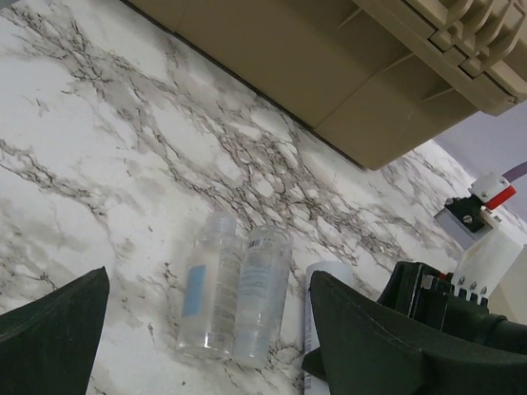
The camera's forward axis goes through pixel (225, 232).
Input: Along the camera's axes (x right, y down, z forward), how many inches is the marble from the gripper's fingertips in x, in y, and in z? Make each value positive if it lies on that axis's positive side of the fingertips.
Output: -4.6, -3.9, 6.6
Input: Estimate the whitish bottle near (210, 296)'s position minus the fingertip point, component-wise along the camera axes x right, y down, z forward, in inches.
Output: -0.2, 1.1, 4.9
